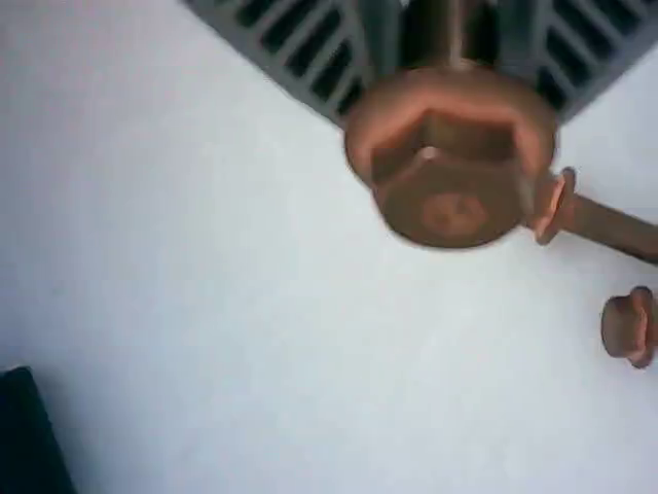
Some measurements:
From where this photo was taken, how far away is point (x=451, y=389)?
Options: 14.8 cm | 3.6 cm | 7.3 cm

14.8 cm

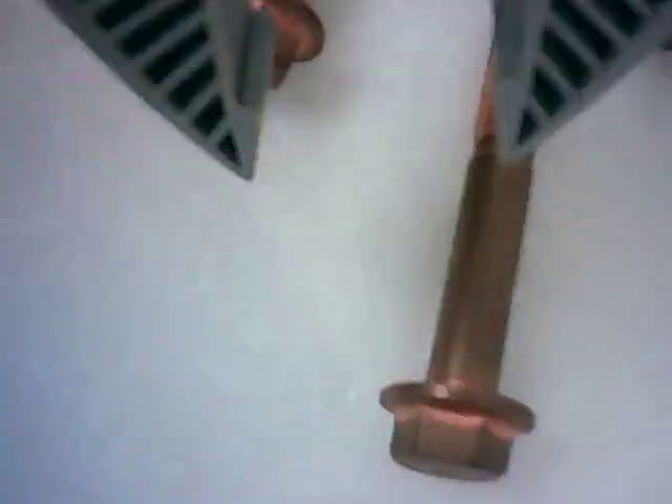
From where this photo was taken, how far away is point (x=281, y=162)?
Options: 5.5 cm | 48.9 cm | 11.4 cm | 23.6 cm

5.5 cm

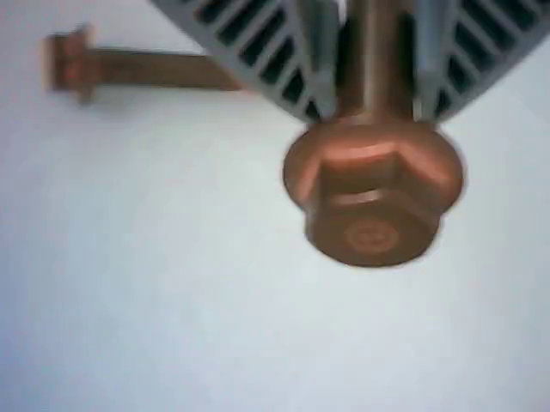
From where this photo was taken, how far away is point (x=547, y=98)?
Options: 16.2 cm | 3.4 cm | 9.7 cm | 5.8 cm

16.2 cm

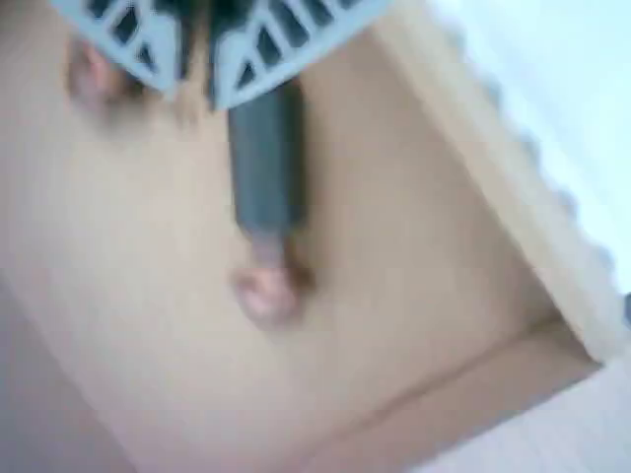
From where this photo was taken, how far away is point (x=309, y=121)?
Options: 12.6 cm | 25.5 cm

12.6 cm

